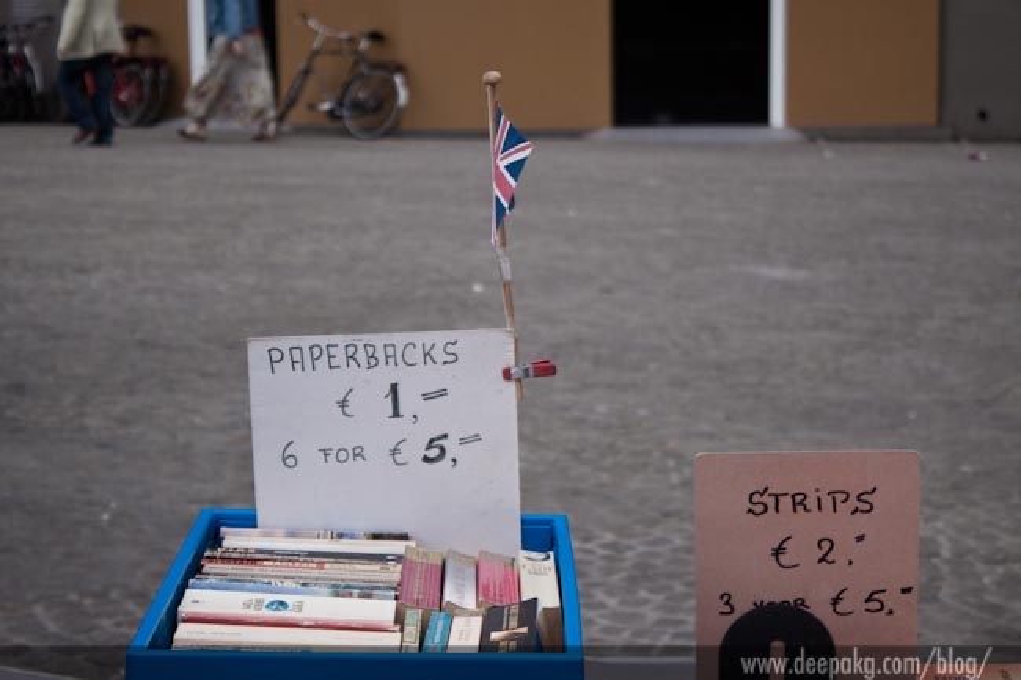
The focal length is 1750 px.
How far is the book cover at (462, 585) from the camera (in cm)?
279.7
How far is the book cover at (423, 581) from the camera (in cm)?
276.0
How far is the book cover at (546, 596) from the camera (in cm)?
279.5
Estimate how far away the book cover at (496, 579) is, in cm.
283.2
